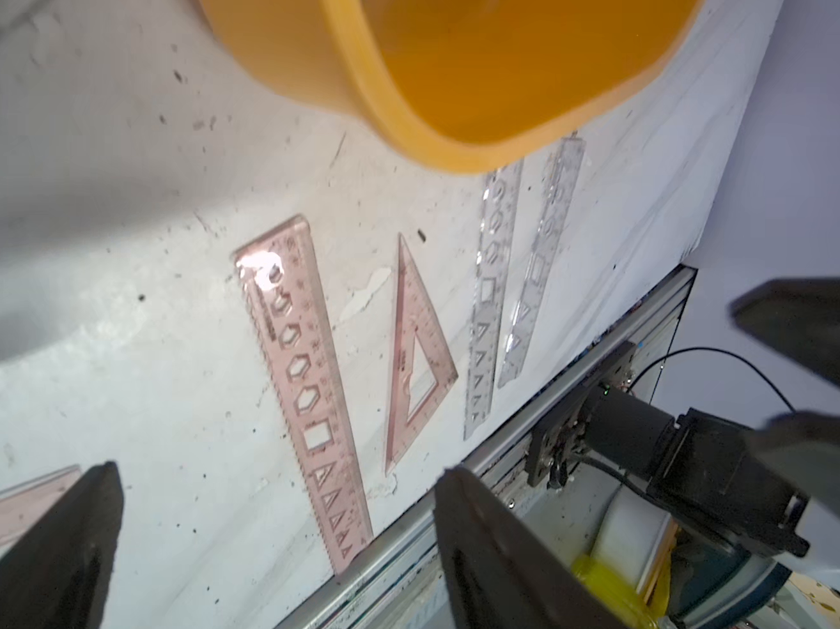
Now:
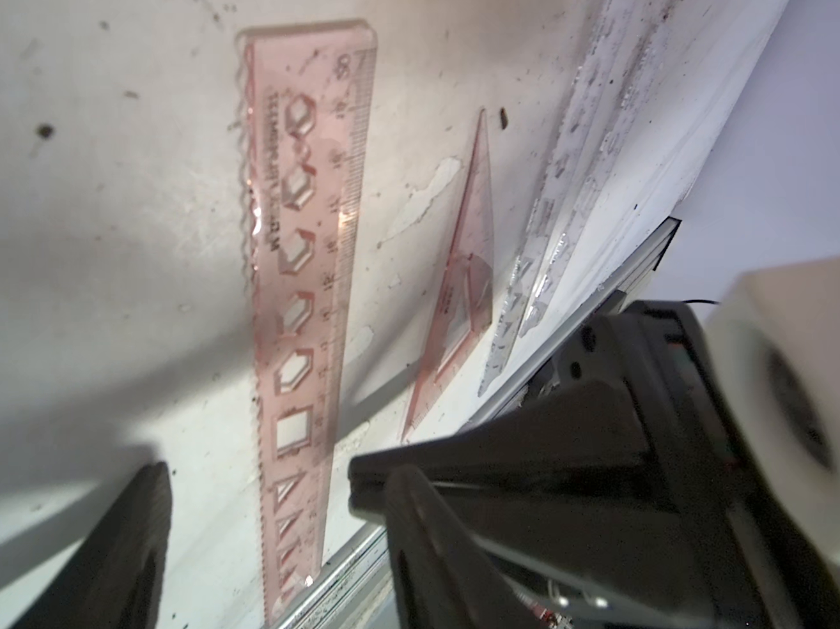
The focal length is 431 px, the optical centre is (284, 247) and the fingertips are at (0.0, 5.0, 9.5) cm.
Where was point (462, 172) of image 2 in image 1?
[394, 273]
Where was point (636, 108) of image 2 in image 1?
[569, 197]
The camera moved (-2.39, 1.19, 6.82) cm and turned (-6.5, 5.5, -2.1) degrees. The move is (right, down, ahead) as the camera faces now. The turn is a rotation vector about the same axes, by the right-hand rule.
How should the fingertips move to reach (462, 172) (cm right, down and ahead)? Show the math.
In image 1: (394, 273)
Lens distortion: small
Corrected for the turn = (394, 273) rotated by (6.5, -5.5, 2.1) degrees = (351, 227)
Parallax in x = 351 - 462 = -111 px
Pixels from centre = 351 - 284 = 67 px
Depth = (focal length * move right - pixels from centre * move ahead) / parallax = (431 * (-2.39) - 67 * 6.82) / (-111) = (-1030.09 - 456.94) / (-111) = -1487.03 / (-111) = 13.4 cm
Right of the camera = (x - centre x) * depth / focal length = (462 - 284) * 13.4 / 431 = 5.5 cm
Down from the camera = (y - centre y) * depth / focal length = (172 - 247) * 13.4 / 431 = -2.3 cm
Offset = (right, down, depth) - fingertips = (5.5, -2.3, 13.4) - (0.0, 5.0, 9.5) = (5.5, -7.3, 3.9) cm
Between the fingers? no
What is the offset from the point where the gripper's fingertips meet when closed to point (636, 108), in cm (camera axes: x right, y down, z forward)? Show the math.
In image 1: (569, 197)
Lens distortion: small
Corrected for the turn = (569, 197) rotated by (6.5, -5.5, 2.1) degrees = (520, 160)
Parallax in x = 520 - 636 = -116 px
Pixels from centre = 520 - 284 = 236 px
Depth = (focal length * move right - pixels from centre * move ahead) / parallax = (431 * (-2.39) - 236 * 6.82) / (-116) = (-1030.09 - 1609.52) / (-116) = -2639.61 / (-116) = 22.8 cm
Right of the camera: about 18.7 cm
Down from the camera: about -6.9 cm
Offset = (right, down, depth) - fingertips = (18.7, -6.9, 22.8) - (0.0, 5.0, 9.5) = (18.7, -11.9, 13.3) cm
Between the fingers? no
